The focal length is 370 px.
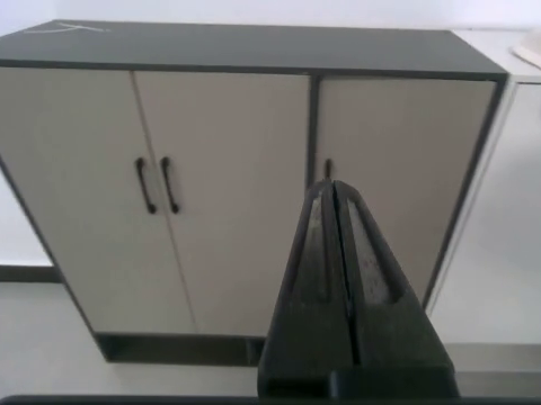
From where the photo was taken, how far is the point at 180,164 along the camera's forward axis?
1.657 feet

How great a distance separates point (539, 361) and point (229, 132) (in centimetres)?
89.2

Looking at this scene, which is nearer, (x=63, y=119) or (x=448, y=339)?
(x=63, y=119)

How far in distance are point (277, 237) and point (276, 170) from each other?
0.403ft

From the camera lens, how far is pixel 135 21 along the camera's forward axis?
2.054ft

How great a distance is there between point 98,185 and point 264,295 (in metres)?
0.32

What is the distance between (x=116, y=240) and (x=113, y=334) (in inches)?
10.98

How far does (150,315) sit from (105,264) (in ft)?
0.48

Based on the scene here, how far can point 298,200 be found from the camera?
0.53 metres

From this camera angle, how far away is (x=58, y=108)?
0.47m

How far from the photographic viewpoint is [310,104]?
442 millimetres

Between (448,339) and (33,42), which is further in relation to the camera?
(448,339)

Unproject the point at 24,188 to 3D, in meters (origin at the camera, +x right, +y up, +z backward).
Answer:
(-0.343, 0.020, -0.548)

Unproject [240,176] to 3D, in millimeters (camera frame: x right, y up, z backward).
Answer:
(-39, 36, -510)

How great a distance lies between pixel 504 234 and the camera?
0.55 metres

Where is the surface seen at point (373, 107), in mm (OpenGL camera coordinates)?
(125, 115, -439)

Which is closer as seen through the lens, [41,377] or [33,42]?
[33,42]

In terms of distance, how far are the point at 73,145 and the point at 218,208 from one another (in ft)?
0.66

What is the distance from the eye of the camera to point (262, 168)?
1.640 feet

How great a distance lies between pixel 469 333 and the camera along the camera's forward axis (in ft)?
2.38

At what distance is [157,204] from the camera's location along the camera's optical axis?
54.7 cm
